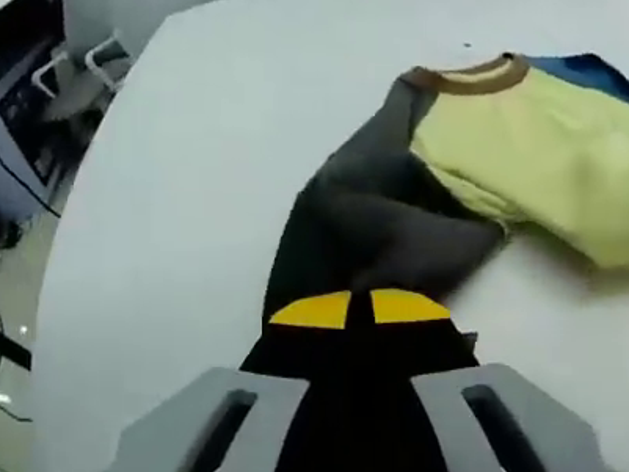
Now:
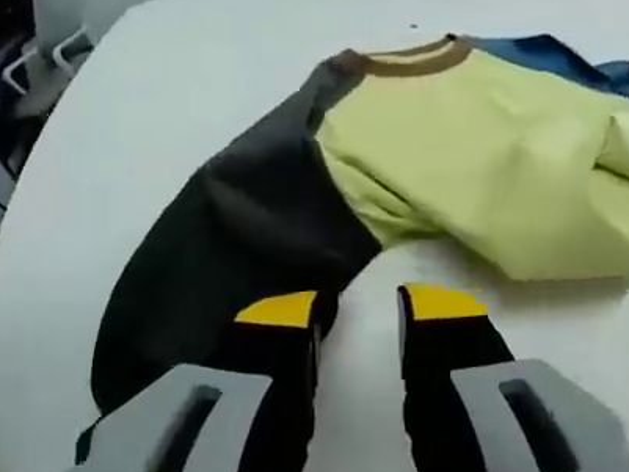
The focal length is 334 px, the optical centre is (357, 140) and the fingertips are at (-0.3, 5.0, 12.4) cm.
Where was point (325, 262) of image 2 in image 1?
[438, 262]
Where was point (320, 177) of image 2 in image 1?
[429, 187]
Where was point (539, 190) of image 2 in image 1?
[608, 194]
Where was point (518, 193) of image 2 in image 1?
[592, 197]
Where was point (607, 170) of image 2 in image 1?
out of view
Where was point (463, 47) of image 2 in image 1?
[520, 66]
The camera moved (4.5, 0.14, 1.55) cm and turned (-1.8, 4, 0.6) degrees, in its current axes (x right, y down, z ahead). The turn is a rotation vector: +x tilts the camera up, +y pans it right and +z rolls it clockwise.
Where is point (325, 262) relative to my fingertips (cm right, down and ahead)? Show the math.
Same point in image 1: (438, 262)
Lens distortion: too large to triangulate
Depth by eye ≈ 15.3 cm
Right of the camera ≈ -1.5 cm
Down from the camera ≈ 5.9 cm
From the fingertips = (right, down, depth) - fingertips = (-1.5, 5.9, 15.3) - (-0.3, 5.0, 12.4) = (-1.2, 0.9, 2.9) cm
Would the fingertips close on that exact spot? no
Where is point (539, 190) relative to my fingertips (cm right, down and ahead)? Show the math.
Same point in image 1: (608, 194)
Lens distortion: too large to triangulate
Depth by eye ≈ 13.4 cm
Right of the camera ≈ 8.2 cm
Down from the camera ≈ 2.2 cm
From the fingertips = (right, down, depth) - fingertips = (8.2, 2.2, 13.4) - (-0.3, 5.0, 12.4) = (8.5, -2.8, 1.0) cm
Would the fingertips close on that exact spot? no
